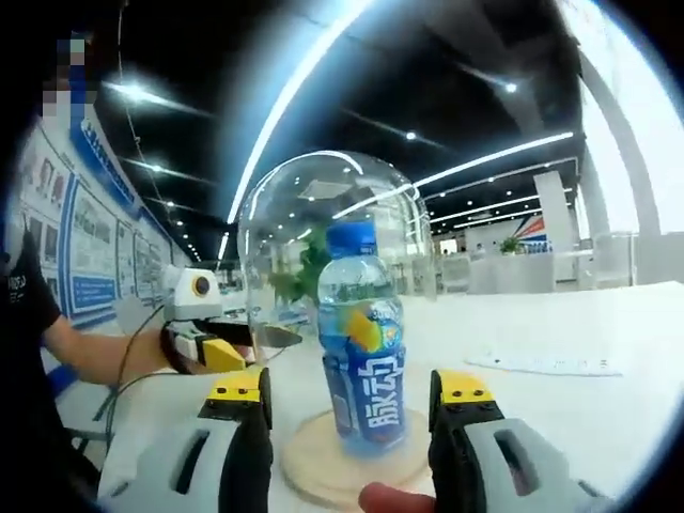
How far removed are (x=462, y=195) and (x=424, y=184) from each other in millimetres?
1050

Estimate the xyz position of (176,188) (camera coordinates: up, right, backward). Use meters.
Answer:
(1.352, -3.147, -3.048)

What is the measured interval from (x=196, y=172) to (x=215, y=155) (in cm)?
59.4

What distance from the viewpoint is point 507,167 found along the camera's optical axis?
10.850 ft

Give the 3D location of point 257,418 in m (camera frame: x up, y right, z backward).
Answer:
(-0.059, -0.036, -0.066)

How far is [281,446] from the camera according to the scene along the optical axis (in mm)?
187

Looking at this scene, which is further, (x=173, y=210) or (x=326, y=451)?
(x=173, y=210)

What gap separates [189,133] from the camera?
2.01m

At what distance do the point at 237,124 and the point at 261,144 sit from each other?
1.559 ft

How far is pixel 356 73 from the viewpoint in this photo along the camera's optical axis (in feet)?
5.75

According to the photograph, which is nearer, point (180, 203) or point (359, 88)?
point (359, 88)

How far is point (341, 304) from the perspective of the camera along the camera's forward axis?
0.16 meters

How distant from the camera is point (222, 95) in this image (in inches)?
65.19

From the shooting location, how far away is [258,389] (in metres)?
0.08

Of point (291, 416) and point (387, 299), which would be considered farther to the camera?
point (291, 416)

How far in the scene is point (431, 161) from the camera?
3.43 m

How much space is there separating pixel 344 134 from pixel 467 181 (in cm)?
271.0
